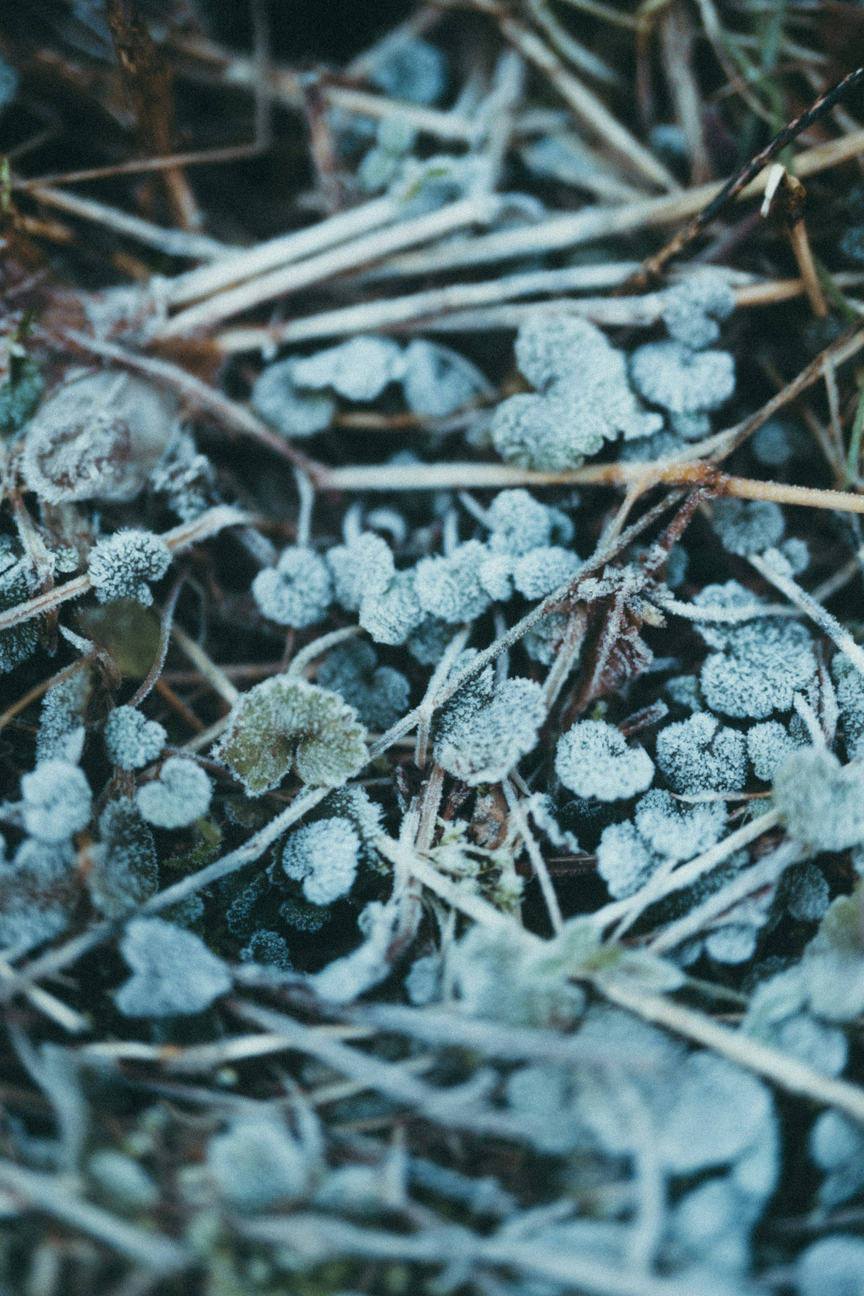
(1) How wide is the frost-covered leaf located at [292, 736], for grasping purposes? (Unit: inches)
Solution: 0.7 inches.
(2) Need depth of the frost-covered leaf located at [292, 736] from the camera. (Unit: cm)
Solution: 12.4 centimeters.
